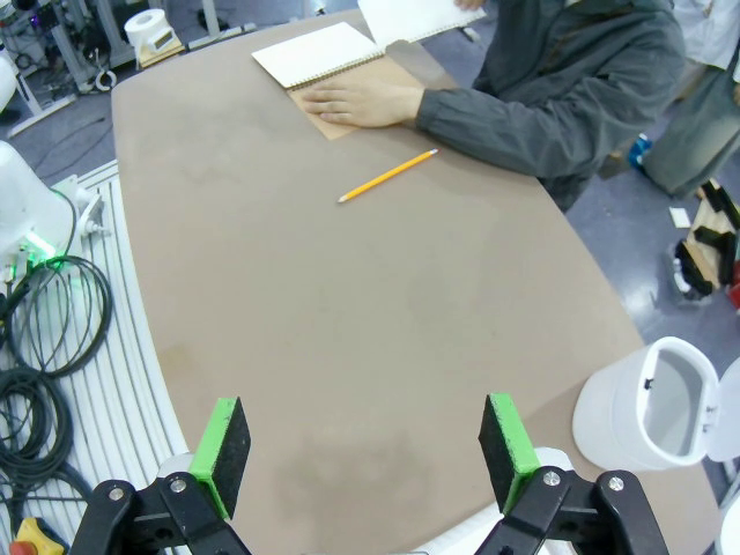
Q1. what depth is the spot at pixel (57, 169) at
A1. About 164.3 cm.

Q2. Distance of the spot at pixel (656, 192) from the lens?
A2. About 180.6 cm.

Q3. Give me the range from the camera to the spot at pixel (441, 291).
A3. About 52.0 cm.

